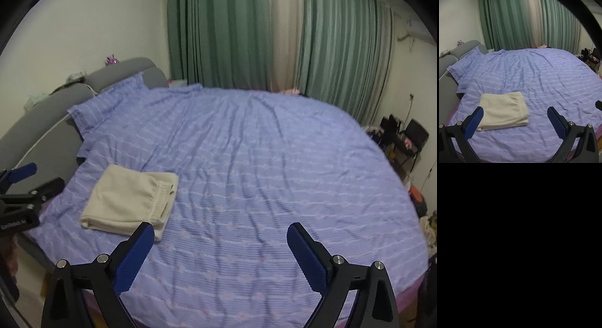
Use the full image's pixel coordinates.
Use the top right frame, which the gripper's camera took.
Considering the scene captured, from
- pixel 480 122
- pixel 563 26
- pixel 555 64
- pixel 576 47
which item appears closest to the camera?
pixel 480 122

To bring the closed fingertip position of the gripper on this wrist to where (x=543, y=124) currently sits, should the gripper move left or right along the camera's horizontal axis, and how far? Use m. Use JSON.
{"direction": "right", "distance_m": 0.143}

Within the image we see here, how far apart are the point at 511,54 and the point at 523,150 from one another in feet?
3.980

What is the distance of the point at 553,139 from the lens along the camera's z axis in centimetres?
29.4

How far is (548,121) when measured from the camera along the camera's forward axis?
0.391 metres

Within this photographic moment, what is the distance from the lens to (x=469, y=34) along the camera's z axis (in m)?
1.241

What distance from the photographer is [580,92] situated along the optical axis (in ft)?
1.674

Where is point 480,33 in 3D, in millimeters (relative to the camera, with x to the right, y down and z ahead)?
(-1145, -1470, 1748)

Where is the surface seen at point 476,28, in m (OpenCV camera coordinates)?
(-1.164, -1.467, 1.462)

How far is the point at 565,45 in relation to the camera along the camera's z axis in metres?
2.139

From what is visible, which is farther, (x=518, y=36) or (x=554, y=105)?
(x=518, y=36)

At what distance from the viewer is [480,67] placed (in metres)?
0.667

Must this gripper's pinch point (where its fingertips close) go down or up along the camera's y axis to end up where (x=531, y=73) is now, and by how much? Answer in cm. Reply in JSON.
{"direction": "up", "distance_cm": 11.9}

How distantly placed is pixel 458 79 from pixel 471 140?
583 millimetres

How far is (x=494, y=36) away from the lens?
185.2cm

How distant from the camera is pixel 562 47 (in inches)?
86.08

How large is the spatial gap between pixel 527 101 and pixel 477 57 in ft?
2.812

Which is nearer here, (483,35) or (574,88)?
(574,88)

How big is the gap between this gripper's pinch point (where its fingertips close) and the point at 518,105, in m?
0.343

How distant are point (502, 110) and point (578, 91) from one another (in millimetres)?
623

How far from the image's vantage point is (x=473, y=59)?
83.3 cm

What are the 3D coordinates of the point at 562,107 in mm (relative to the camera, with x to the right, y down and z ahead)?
(287, 168, 446)

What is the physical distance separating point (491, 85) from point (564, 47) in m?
2.690

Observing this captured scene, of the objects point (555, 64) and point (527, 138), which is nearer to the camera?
point (527, 138)

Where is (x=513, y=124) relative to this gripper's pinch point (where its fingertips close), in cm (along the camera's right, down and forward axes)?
(-2.4, 18.6, 23.7)

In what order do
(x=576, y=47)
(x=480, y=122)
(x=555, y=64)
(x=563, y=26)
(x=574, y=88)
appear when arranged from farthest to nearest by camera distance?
(x=576, y=47) → (x=563, y=26) → (x=555, y=64) → (x=574, y=88) → (x=480, y=122)

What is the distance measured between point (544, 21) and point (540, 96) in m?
2.237
